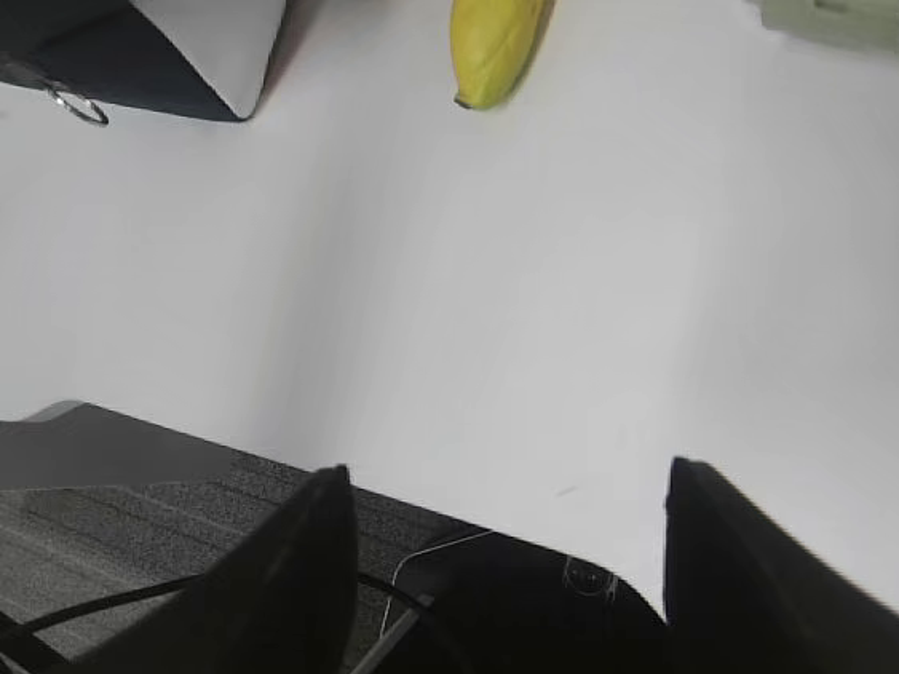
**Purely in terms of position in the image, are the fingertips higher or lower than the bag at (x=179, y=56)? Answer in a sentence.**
In the image, the fingertips appear lower than the bag at (x=179, y=56).

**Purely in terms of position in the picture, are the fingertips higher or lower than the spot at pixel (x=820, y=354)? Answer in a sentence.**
The fingertips are lower in the picture.

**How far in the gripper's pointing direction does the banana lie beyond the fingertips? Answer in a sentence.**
The approach-axis offset between the TCP and the banana is 25.2 centimetres.

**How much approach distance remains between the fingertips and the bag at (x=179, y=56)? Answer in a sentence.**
Looking down the gripper's axis, the fingertips are behind the bag at (x=179, y=56) by 28.7 centimetres.

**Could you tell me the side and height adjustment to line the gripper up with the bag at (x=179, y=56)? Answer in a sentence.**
The in-plane displacement between the gripper axis and the bag at (x=179, y=56) amounts to 14.3 centimetres left and 4.8 centimetres up.

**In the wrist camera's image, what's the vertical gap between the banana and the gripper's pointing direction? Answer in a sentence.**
In the tool frame, the up-or-down offset from the tool line to the banana is 6.0 centimetres up.

